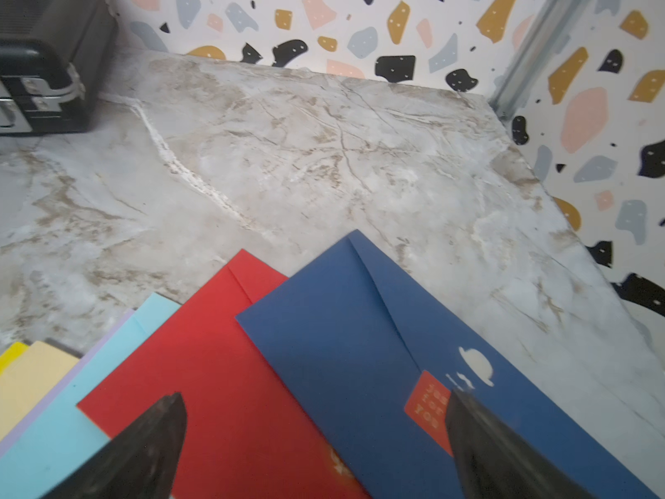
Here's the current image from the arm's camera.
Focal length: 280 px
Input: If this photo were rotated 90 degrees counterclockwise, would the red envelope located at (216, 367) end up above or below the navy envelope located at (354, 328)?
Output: Below
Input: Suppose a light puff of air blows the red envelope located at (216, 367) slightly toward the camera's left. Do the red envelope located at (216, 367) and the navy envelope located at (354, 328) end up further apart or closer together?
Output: Further apart
